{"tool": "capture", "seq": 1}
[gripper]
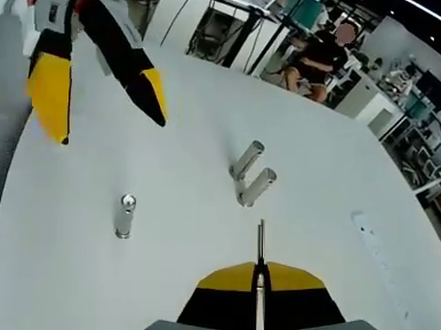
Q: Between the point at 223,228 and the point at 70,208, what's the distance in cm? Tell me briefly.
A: Roughly 18.0 centimetres.
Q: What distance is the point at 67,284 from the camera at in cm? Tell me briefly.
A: Looks like 16.7 centimetres.
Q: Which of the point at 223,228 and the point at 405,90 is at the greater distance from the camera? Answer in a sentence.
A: The point at 405,90 is further away.
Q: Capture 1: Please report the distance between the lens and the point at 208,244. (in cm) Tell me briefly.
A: About 26.6 centimetres from the camera.
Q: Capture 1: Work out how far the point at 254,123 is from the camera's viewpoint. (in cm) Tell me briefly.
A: 48.4 centimetres.
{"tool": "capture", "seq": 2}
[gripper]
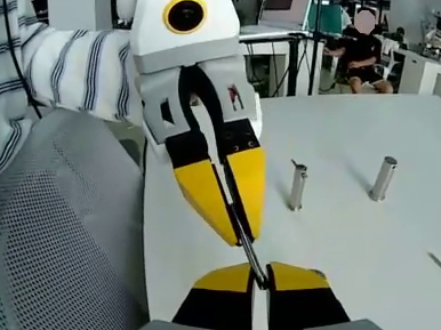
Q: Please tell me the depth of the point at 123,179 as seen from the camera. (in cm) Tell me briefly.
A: Close to 32.9 centimetres.
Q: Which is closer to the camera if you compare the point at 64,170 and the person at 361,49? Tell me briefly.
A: The point at 64,170, I think.
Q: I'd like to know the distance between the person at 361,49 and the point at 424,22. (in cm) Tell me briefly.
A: About 362.6 centimetres.
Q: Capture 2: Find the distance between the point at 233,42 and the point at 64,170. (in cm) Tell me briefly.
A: Close to 21.3 centimetres.
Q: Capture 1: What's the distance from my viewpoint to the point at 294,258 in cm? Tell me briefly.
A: 30.4 centimetres from the camera.
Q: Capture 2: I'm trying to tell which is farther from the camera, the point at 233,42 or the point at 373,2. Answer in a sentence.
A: The point at 373,2 sits farther back.
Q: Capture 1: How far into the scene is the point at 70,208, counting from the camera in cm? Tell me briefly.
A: Roughly 21.5 centimetres from the viewpoint.
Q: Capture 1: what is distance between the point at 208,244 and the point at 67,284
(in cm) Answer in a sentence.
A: They're about 16.2 centimetres apart.
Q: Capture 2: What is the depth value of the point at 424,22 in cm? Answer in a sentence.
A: That's 305.6 centimetres.
